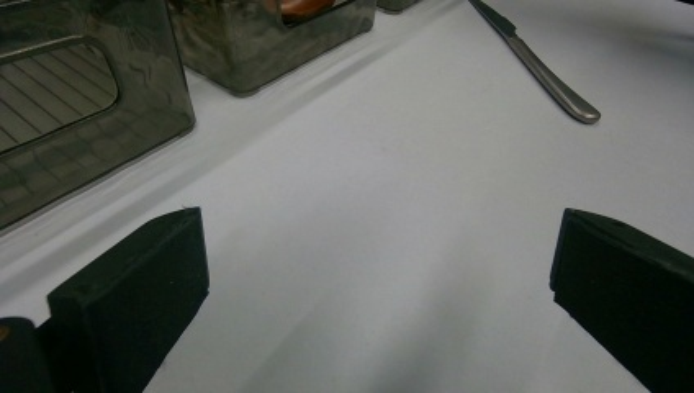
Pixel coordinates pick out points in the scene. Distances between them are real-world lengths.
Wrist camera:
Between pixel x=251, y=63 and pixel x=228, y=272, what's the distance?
Roughly 12.6 cm
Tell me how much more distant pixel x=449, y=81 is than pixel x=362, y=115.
Roughly 3.7 cm
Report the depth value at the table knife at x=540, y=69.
Roughly 27.1 cm
